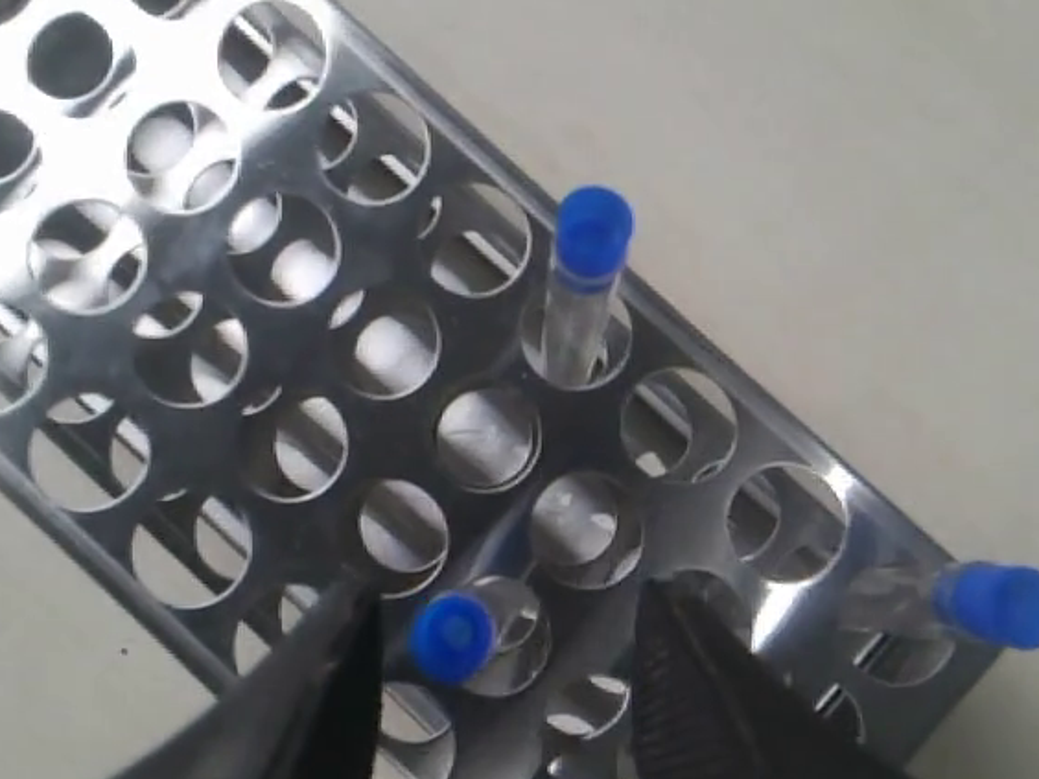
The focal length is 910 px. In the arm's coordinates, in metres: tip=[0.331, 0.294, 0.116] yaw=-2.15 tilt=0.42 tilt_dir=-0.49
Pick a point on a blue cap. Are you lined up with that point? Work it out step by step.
Blue cap: at (1003, 603)
Going straight down, the gripper lands at: (516, 591)
Error right in the image ≈ 0.069 m
Error up in the image ≈ 0.006 m
Image right, in the arm's axes = (cos(yaw), sin(yaw)) = (cos(-2.15), sin(-2.15)) = (-0.547, -0.837)
Image up, in the arm's axes = (-sin(yaw), cos(yaw)) = (0.837, -0.547)
Move = error right · image right + error up · image up = 0.069 · (-0.547, -0.837) + 0.006 · (0.837, -0.547) = (-0.033, -0.061) m
Goal = tip + move = (0.331, 0.294) + (-0.033, -0.061) = (0.298, 0.233) m
Length of the move = √((-0.033)² + (-0.061)²) = 0.069 m
Lined up (within 0.02 m)? 0.069 ≥ 0.02, so no
